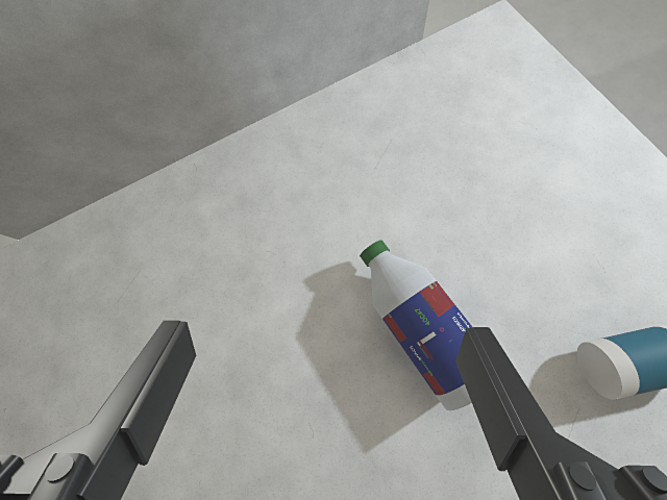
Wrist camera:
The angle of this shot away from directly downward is 18°.
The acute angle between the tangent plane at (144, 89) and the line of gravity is 0°.
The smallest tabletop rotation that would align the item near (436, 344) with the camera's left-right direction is 57°.
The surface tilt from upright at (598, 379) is 0°.
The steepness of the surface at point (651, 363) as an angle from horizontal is 2°.
